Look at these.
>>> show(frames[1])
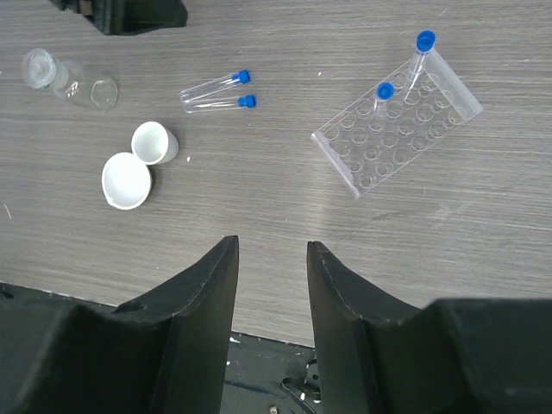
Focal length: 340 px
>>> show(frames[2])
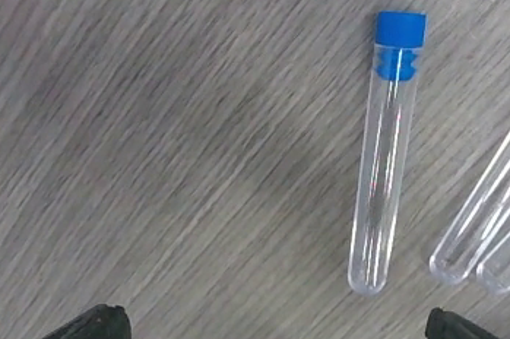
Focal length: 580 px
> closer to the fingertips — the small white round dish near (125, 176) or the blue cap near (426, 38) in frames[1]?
blue cap
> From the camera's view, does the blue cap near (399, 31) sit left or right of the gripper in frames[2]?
right
